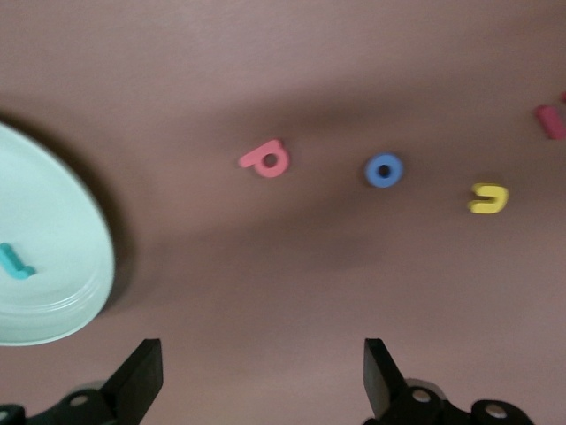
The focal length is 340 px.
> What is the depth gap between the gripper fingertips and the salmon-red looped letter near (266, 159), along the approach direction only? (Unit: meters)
It's 0.097m.
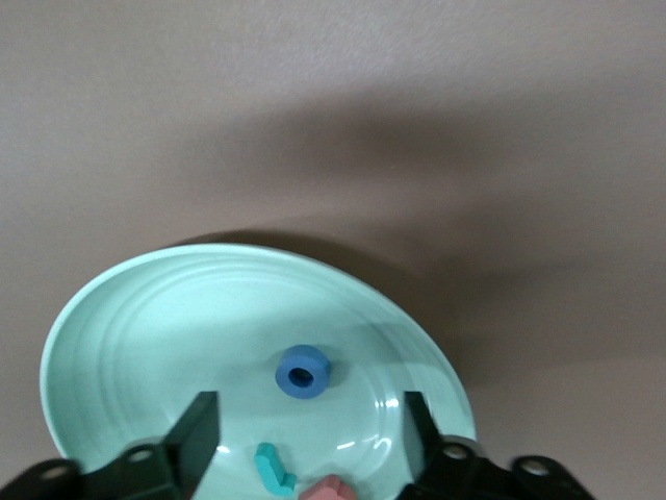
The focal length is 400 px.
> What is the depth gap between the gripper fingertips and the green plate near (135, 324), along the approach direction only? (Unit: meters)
It's 0.024m.
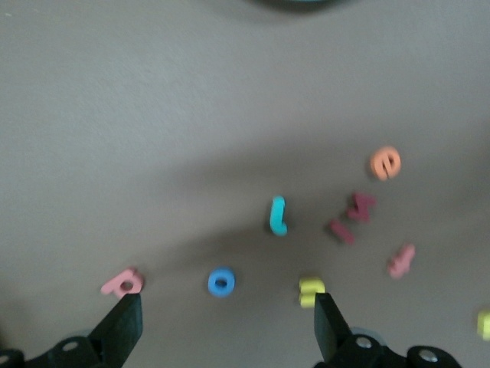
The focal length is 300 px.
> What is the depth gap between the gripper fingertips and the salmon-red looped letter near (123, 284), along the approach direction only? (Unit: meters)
It's 0.102m.
